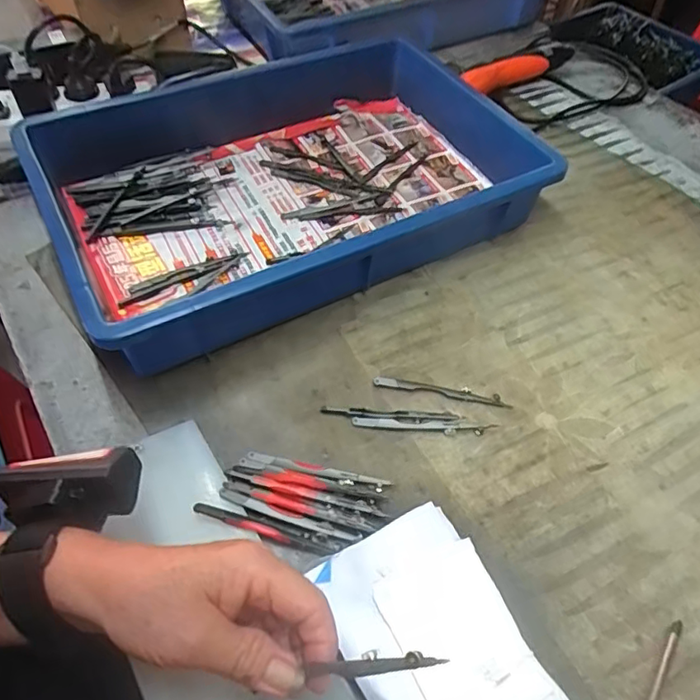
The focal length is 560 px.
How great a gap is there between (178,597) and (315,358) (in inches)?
9.37

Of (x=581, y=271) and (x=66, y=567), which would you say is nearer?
(x=66, y=567)

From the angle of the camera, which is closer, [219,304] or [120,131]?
[219,304]

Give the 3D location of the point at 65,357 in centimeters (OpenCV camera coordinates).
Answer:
(-22.6, 0.5, 44.8)

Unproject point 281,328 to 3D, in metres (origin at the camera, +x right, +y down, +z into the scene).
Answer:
(-0.058, -0.018, 0.475)

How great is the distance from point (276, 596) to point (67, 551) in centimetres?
10.2

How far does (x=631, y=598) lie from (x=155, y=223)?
488mm

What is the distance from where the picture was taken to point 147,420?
421mm

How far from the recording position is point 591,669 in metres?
0.333

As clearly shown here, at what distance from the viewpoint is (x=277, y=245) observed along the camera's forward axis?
0.527m

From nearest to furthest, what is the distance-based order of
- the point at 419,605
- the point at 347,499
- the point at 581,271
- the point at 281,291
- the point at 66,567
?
the point at 66,567
the point at 419,605
the point at 347,499
the point at 281,291
the point at 581,271

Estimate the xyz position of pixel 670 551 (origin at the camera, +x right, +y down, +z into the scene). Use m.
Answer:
(0.217, 0.137, 0.374)

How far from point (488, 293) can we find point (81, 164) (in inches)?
17.62

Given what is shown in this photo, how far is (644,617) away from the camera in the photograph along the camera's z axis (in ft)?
1.146

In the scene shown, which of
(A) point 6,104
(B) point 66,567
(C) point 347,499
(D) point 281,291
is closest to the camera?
(B) point 66,567

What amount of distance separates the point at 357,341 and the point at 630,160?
40.5 cm

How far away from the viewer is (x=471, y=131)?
63.1cm

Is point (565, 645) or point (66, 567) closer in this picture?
point (66, 567)

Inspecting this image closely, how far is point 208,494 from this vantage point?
14.60 inches

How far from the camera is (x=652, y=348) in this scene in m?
0.475

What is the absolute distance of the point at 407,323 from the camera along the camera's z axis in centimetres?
48.3

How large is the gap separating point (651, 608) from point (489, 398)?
0.173 m

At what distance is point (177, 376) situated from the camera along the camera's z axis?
44.8 centimetres
